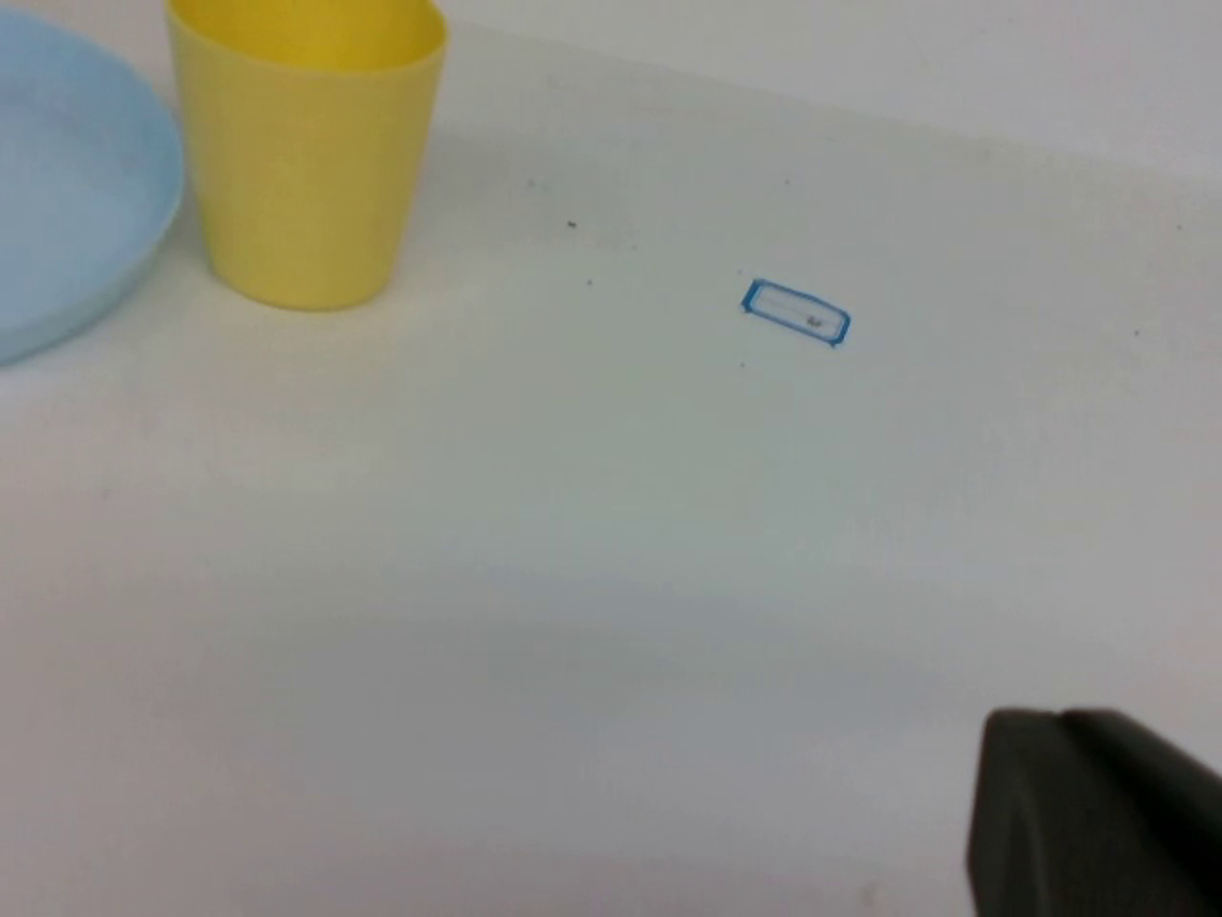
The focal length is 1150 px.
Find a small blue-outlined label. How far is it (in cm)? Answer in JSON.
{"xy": [797, 316], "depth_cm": 38.8}
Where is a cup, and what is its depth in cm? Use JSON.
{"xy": [308, 161], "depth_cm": 29.7}
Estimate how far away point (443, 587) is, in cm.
27.6
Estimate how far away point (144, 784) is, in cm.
22.7
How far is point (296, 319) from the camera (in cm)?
33.1
